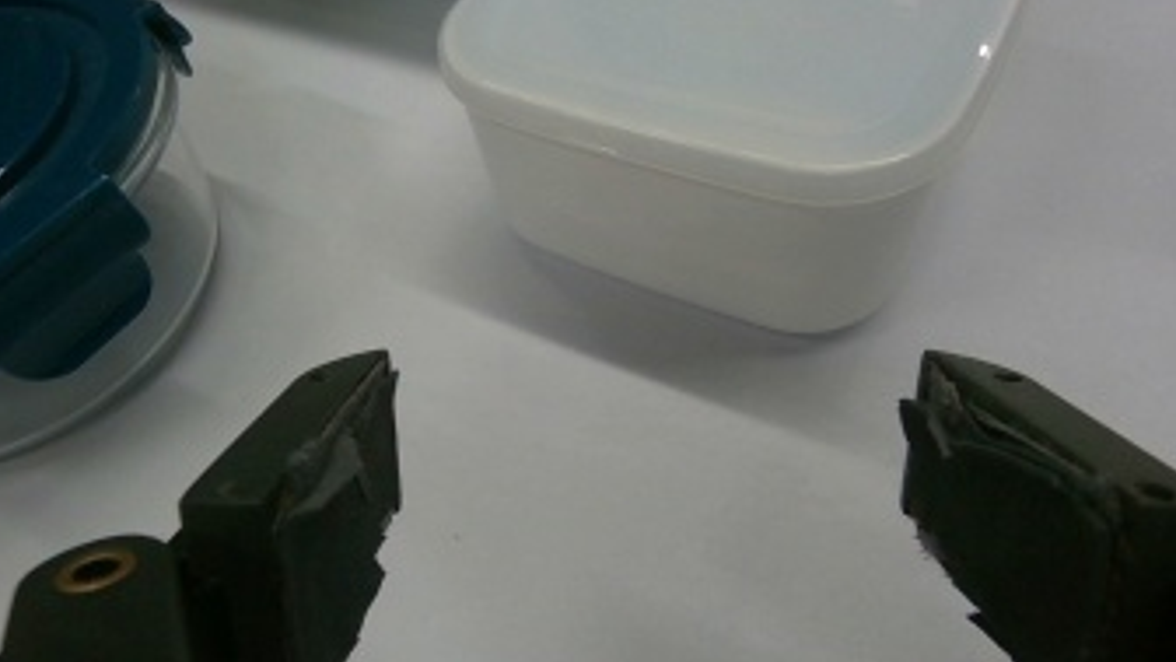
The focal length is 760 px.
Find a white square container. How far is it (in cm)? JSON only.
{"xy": [719, 85], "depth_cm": 16.1}
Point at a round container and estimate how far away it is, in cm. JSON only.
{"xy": [33, 208], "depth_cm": 16.2}
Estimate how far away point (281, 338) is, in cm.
22.2
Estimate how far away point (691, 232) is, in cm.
17.6
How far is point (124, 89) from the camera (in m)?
0.183
